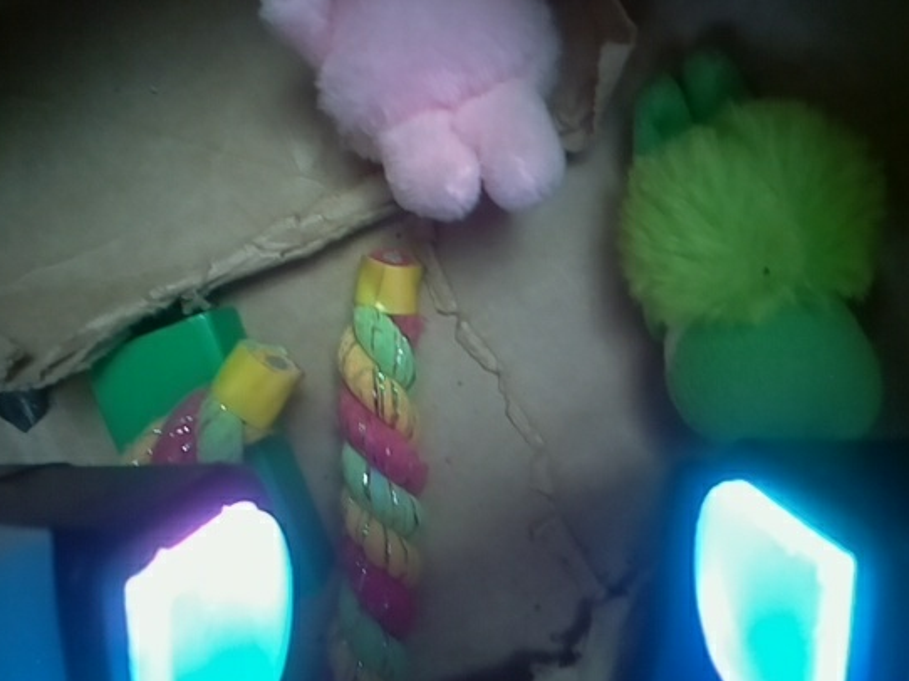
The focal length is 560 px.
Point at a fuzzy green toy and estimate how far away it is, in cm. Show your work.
Location: (753, 195)
Opposite edges: (621, 246), (875, 248)
Size in pixels = √((875 − 621)² + (248 − 246)²) = 254 px
Physical size ≈ 4.7 cm
Depth = focal length × physical size ÷ size in pixels = 560 × 4.7 ÷ 254 = 10.4 cm
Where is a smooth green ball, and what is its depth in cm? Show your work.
Location: (795, 378)
Opposite edges: (668, 372), (879, 369)
Size in pixels = √((879 − 668)² + (372 − 369)²) = 211 px
Physical size ≈ 4.0 cm
Depth = focal length × physical size ÷ size in pixels = 560 × 4.0 ÷ 211 = 10.6 cm
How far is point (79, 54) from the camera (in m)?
0.125
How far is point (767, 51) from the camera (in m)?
0.116
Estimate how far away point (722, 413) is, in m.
0.103
